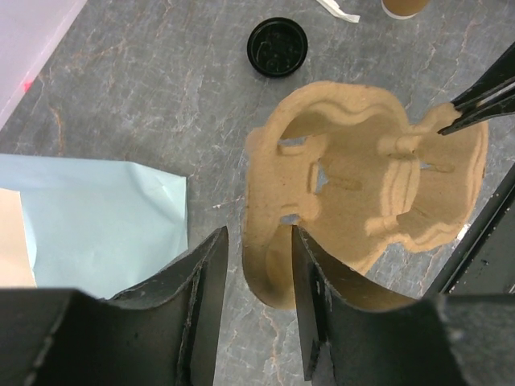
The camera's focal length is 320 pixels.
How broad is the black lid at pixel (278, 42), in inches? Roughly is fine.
about 3 in
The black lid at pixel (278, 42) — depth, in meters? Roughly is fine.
about 0.48 m
